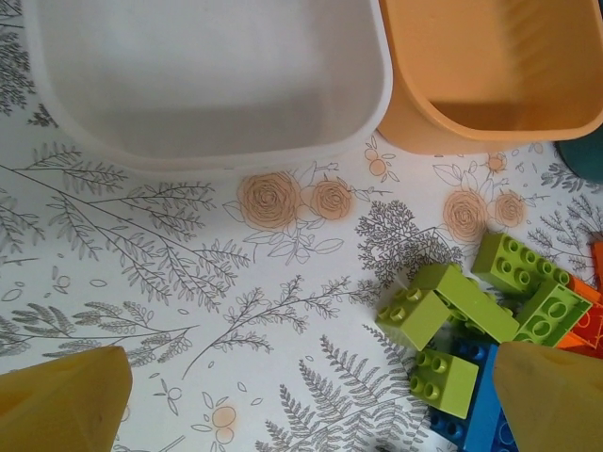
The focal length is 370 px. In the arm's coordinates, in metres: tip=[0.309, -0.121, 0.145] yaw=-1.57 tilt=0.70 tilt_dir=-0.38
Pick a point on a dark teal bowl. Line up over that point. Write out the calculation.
Dark teal bowl: at (584, 155)
Going straight down, the gripper lands at: (244, 326)
Gap right in the image: about 0.258 m
Gap up in the image: about 0.122 m
Image right, in the arm's axes = (cos(yaw), sin(yaw)) = (cos(-1.57), sin(-1.57)) = (0.001, -1.000)
Image up, in the arm's axes = (-sin(yaw), cos(yaw)) = (1.000, 0.001)
Move = gap right * image right + gap up * image up = 0.258 * (0.001, -1.000) + 0.122 * (1.000, 0.001) = (0.122, -0.258) m
Goal = tip + move = (0.309, -0.121) + (0.122, -0.258) = (0.431, -0.379) m
Distance to move = sqrt(0.122^2 + (-0.258)^2) = 0.285 m
Lined up before the move (within 0.02 m)? 0.285 >= 0.02, so no
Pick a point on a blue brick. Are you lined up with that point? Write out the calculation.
Blue brick: at (480, 414)
Going straight down, the gripper lands at: (244, 326)
Gap right in the image: about 0.136 m
Gap up in the image: about -0.053 m
Image right, in the arm's axes = (cos(yaw), sin(yaw)) = (cos(-1.57), sin(-1.57)) = (0.001, -1.000)
Image up, in the arm's axes = (-sin(yaw), cos(yaw)) = (1.000, 0.001)
Move = gap right * image right + gap up * image up = 0.136 * (0.001, -1.000) + (-0.053) * (1.000, 0.001) = (-0.053, -0.136) m
Goal = tip + move = (0.309, -0.121) + (-0.053, -0.136) = (0.256, -0.257) m
Distance to move = sqrt((-0.053)^2 + (-0.136)^2) = 0.146 m
Lined up (within 0.02 m)? 0.146 >= 0.02, so no
